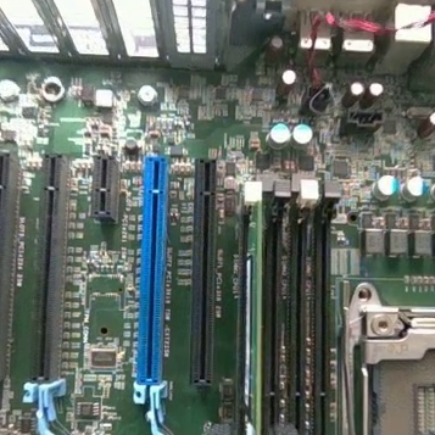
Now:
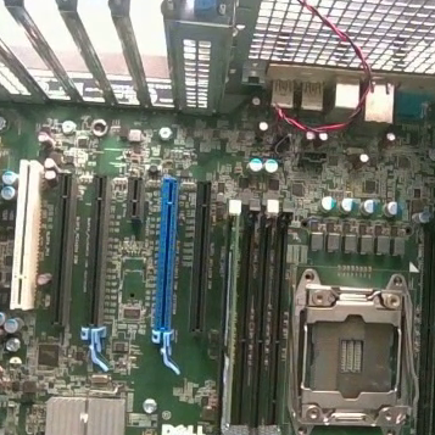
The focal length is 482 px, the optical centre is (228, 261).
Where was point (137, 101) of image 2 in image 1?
[106, 51]
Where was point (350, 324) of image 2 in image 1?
[429, 363]
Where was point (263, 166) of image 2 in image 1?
[291, 135]
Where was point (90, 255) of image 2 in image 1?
[39, 272]
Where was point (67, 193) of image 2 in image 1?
[3, 181]
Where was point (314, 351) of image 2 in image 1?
[379, 406]
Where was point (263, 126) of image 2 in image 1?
[289, 77]
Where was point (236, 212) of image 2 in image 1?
[256, 200]
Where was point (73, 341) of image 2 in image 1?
[16, 404]
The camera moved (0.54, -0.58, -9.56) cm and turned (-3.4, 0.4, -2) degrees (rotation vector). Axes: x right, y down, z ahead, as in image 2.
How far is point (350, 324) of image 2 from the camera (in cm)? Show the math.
Match in image 1: (429, 363)
Lens distortion: small
Corrected for the turn = (429, 363) rotated by (3.4, -0.4, 2) degrees = (420, 340)
Parallax in x = 420 - 350 = 70 px
Pixels from centre = 420 - 228 = 192 px
Depth = (focal length × move right - pixels from centre × move ahead) / parallax = (482 × 0.54 - 192 × (-9.56)) / 70 = (260.28 - (-1835.52)) / 70 = 2095.8 / 70 = 29.9 cm
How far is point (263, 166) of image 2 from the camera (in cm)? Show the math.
Match in image 1: (291, 135)
Lens distortion: small
Corrected for the turn = (291, 135) rotated by (3.4, -0.4, 2) degrees = (294, 106)
Parallax in y = 106 - 166 = -60 px
Pixels from centre = 106 - 261 = -155 px
Depth = (focal length × move down - pixels from centre × move ahead) / parallax = (482 × (-0.58) - (-155) × (-9.56)) / (-60) = (-279.56 - 1481.8) / (-60) = -1761.36 / (-60) = 29.4 cm
